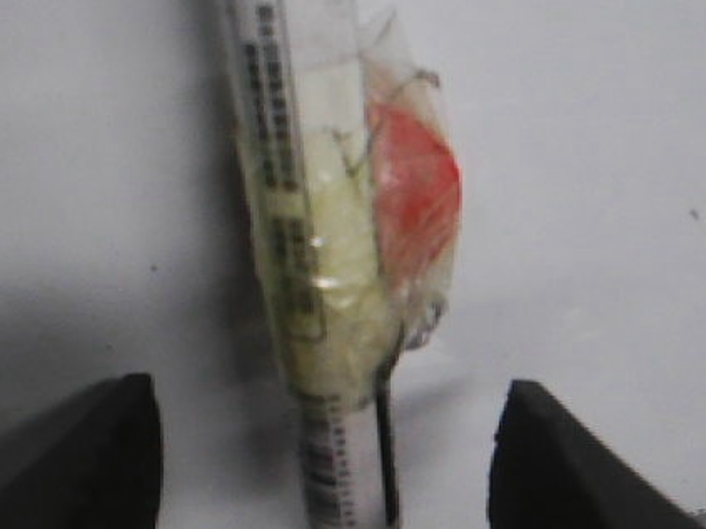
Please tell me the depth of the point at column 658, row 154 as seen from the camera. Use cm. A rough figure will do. 13
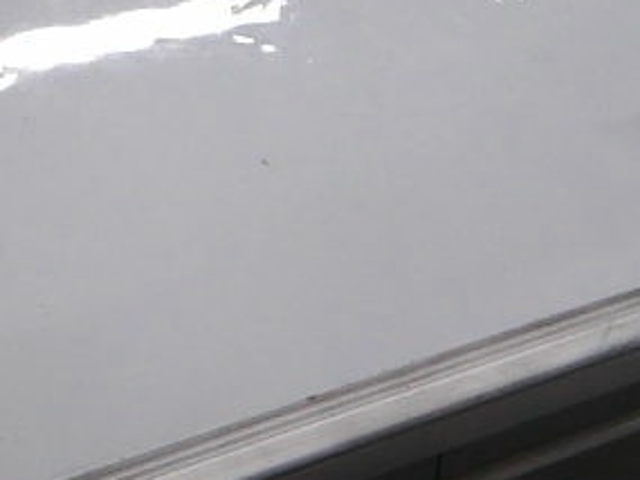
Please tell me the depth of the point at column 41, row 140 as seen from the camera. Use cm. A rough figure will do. 30
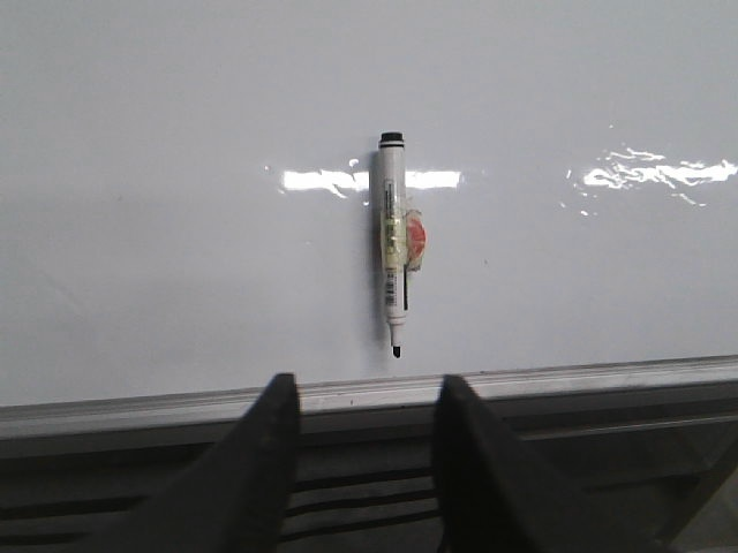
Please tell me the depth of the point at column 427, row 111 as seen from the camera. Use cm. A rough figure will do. 36
